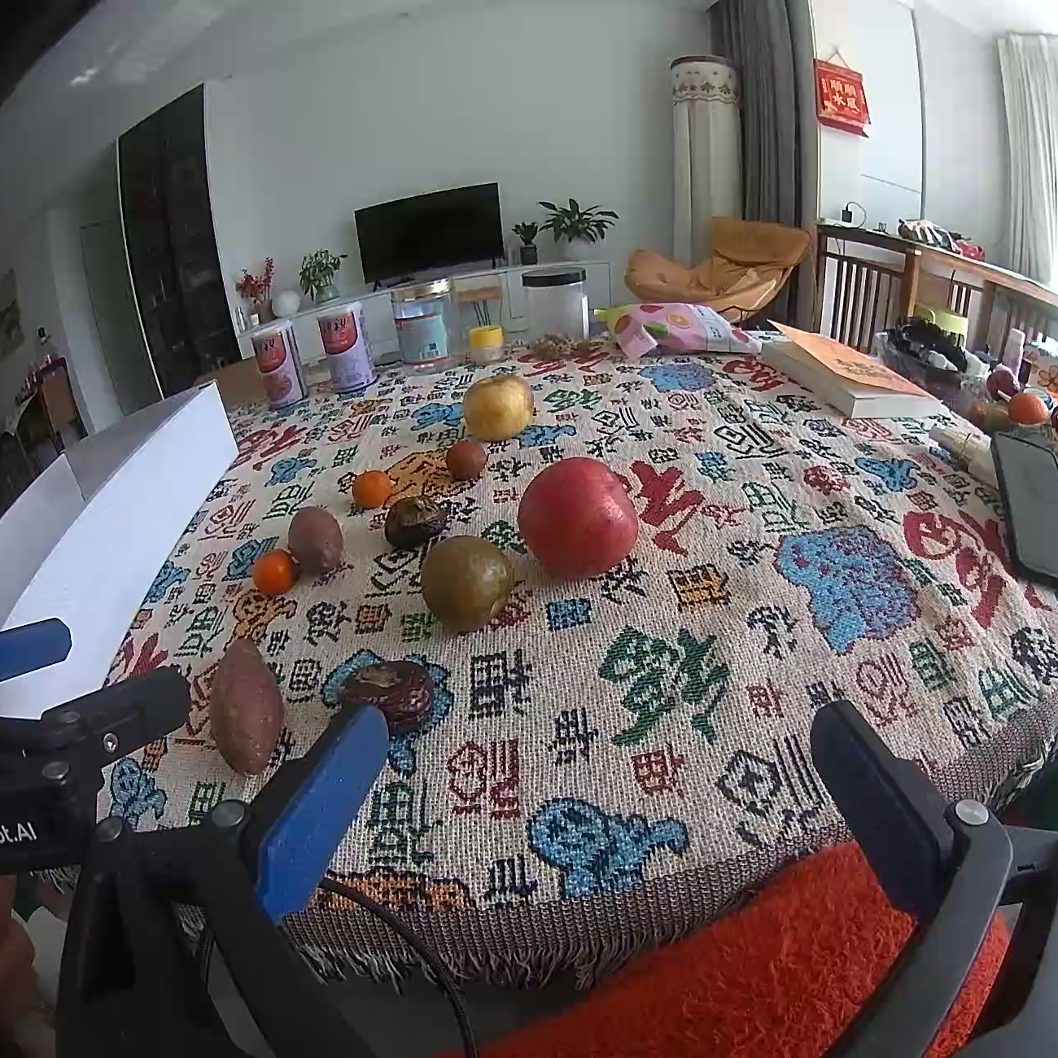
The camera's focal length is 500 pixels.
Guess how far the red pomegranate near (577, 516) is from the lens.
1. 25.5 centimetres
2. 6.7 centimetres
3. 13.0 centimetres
1.
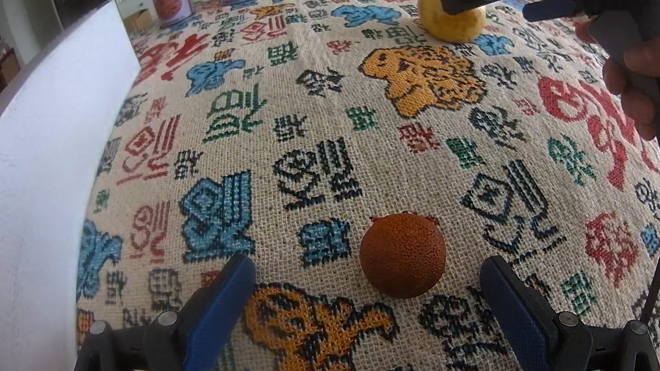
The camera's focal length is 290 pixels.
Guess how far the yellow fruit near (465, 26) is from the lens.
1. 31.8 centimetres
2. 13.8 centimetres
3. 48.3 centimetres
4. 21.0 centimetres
4.
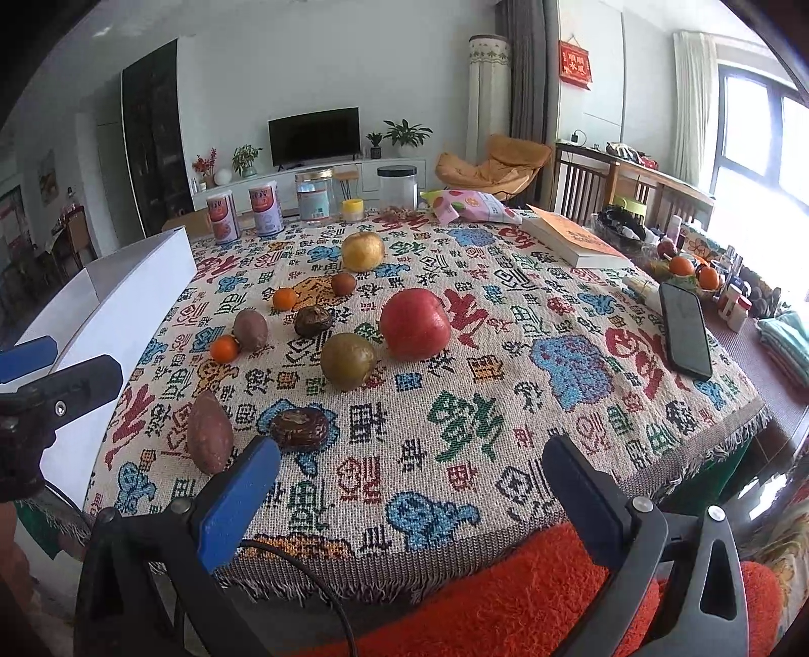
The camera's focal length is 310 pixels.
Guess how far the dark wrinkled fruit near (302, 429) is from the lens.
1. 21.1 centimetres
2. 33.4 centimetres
1.
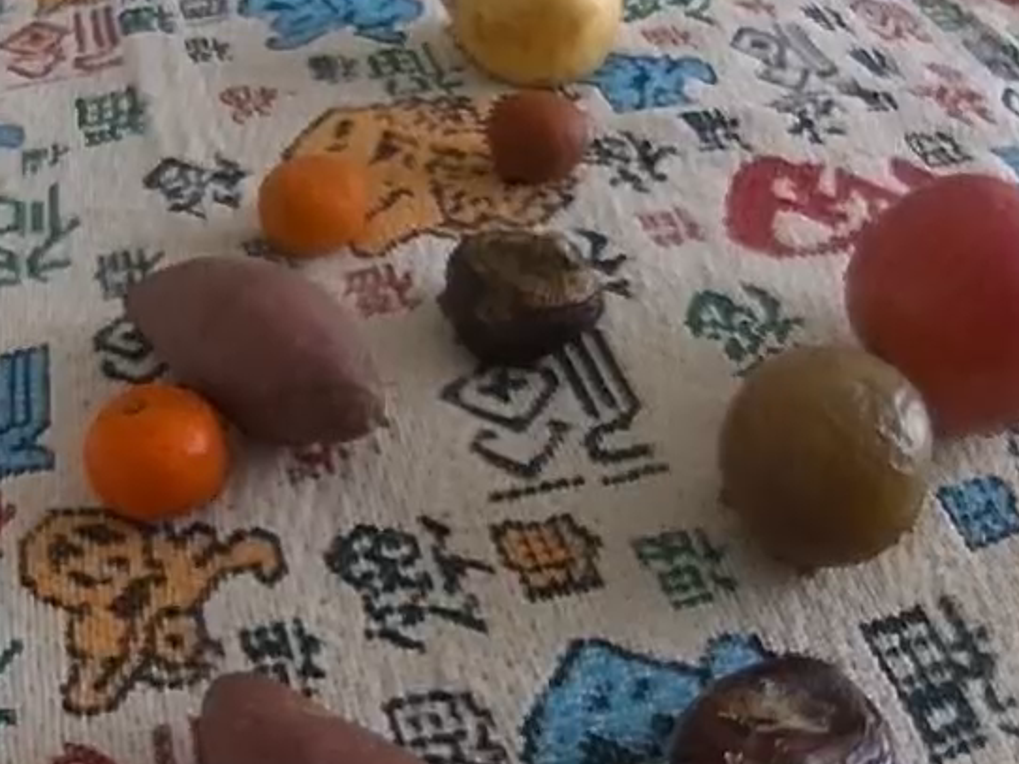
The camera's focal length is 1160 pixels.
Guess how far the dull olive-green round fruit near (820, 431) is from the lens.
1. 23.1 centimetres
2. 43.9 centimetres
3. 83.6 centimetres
1.
